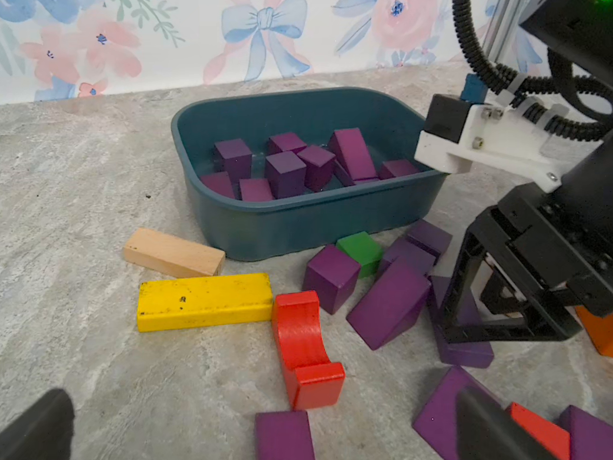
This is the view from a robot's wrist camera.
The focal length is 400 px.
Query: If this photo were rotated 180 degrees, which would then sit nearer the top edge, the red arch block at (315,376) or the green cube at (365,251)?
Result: the red arch block
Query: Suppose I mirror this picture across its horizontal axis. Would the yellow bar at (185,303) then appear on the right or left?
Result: left
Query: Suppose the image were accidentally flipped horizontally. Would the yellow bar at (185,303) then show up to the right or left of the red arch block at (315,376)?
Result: right
